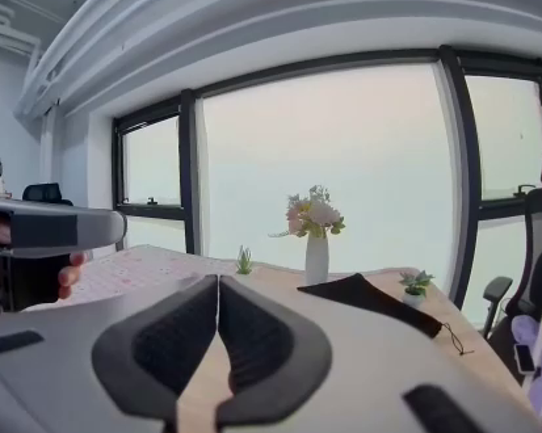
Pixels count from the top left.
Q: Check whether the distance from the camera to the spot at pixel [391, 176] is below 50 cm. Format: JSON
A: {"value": false}
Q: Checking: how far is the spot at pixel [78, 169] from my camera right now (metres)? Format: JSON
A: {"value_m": 1.253}
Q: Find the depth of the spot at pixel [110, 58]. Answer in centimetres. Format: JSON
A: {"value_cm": 74.7}
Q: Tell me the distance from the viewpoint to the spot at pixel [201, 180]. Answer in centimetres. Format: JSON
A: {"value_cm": 129.5}
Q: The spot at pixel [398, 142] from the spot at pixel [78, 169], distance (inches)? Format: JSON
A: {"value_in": 98.1}
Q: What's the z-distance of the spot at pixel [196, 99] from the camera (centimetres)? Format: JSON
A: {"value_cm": 117.2}
